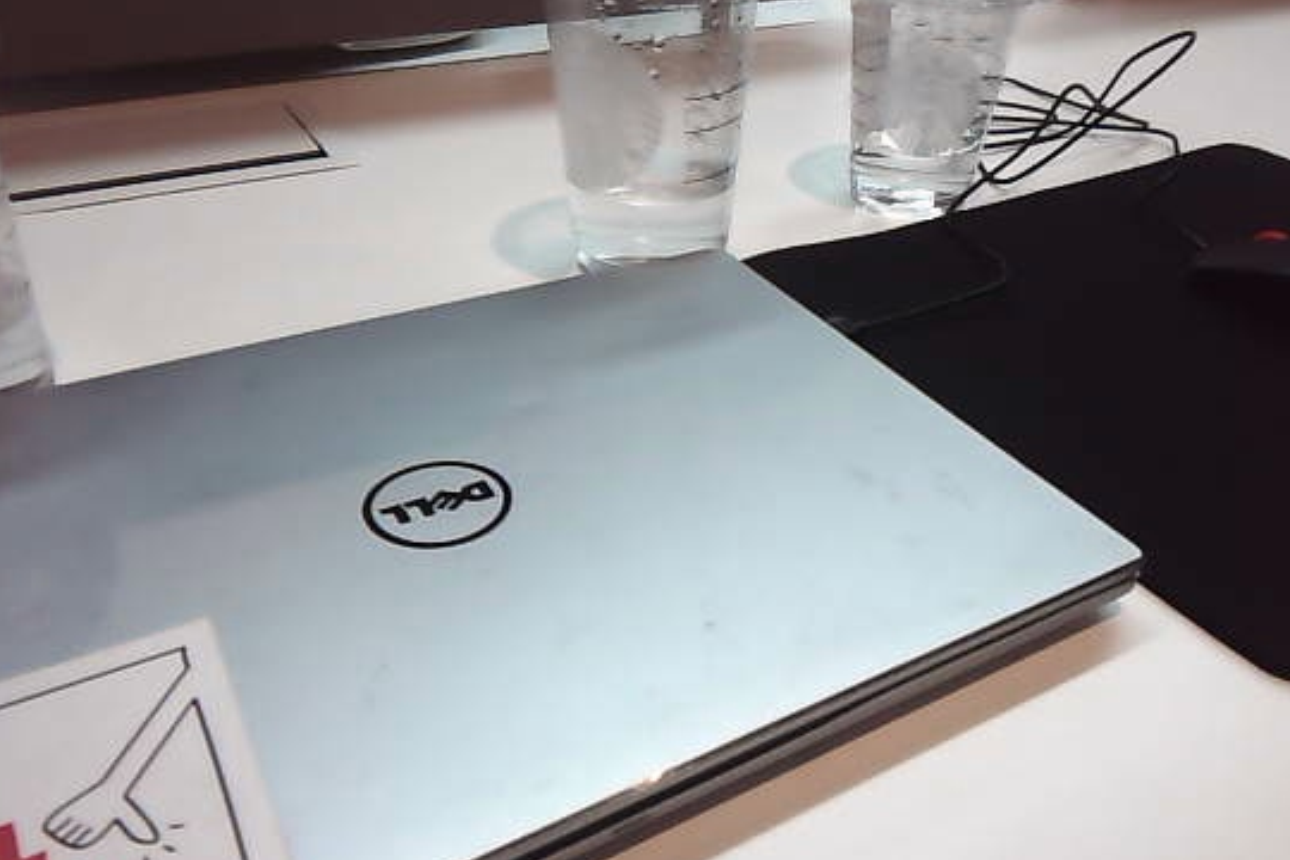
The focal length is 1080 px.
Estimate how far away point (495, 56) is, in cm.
74.1
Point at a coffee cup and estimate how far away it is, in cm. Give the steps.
Position in the image: (648, 94)
Opposite edges: (555, 102), (741, 102)
Size in the image = 741 - 555 = 186 px
Actual size ≈ 7.4 cm
Distance = focal length × actual size / size in the image = 1080 × 7.4 / 186 = 43.0 cm
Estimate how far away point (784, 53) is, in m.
0.780
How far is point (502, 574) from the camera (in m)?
0.287
